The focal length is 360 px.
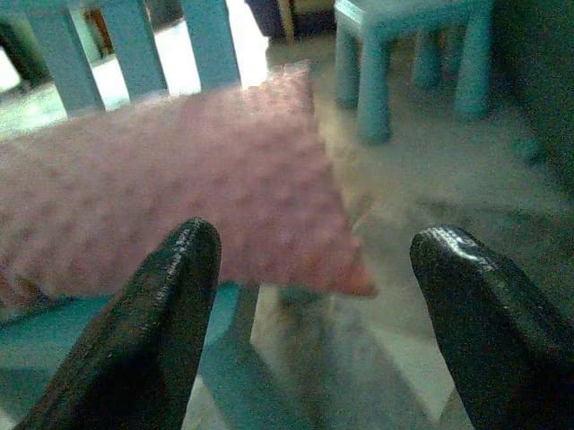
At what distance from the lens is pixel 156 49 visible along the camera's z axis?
1.380 ft

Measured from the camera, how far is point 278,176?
9.35 inches

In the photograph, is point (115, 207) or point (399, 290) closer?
point (115, 207)

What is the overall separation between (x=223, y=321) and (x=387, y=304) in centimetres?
42.3

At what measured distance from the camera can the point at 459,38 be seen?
1.10 m

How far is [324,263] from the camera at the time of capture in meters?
0.23

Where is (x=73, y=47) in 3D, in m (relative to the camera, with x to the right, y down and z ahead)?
(-0.257, -0.207, 0.431)

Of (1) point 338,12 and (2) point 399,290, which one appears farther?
(1) point 338,12

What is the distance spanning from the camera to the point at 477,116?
36.97 inches

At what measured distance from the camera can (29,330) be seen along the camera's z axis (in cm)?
27.5

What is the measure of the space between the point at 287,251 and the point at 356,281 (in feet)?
0.17

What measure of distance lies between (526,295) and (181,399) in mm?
69

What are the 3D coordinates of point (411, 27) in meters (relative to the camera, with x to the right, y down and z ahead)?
(0.285, -0.440, 0.819)

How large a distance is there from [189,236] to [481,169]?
0.89 m

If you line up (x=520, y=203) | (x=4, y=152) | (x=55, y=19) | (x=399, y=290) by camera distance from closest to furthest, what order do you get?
(x=4, y=152) < (x=55, y=19) < (x=399, y=290) < (x=520, y=203)

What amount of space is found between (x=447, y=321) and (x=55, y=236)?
0.24 meters

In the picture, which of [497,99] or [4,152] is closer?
[4,152]

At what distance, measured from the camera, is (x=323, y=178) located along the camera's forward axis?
24.7cm

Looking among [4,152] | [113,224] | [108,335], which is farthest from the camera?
[4,152]

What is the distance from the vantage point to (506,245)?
0.68 metres

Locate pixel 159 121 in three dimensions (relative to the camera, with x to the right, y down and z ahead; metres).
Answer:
(-0.099, -0.075, 0.278)

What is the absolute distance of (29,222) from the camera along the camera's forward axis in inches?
9.34
